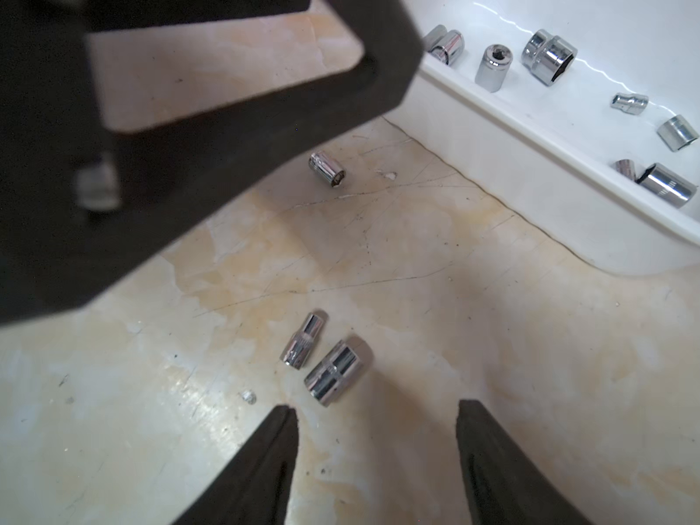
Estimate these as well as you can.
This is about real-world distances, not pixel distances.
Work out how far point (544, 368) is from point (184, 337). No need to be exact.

19 cm.

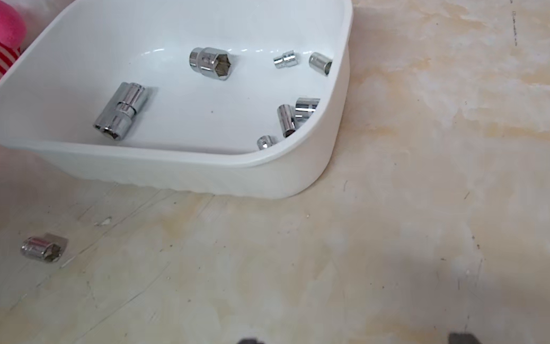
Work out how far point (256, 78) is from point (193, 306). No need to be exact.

18 cm.

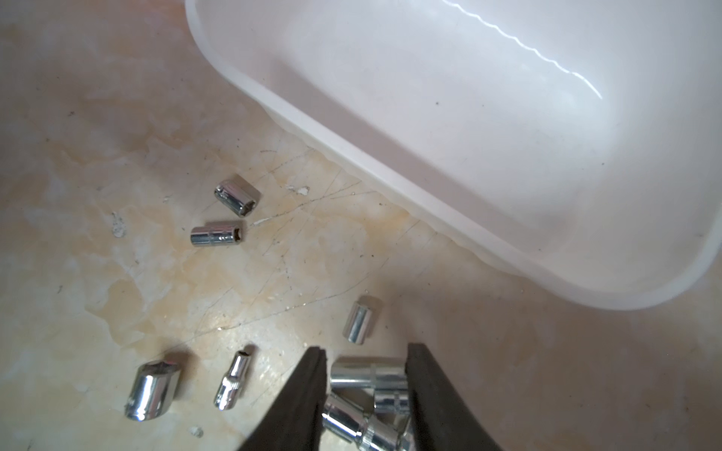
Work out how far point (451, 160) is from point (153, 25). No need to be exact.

24 cm.

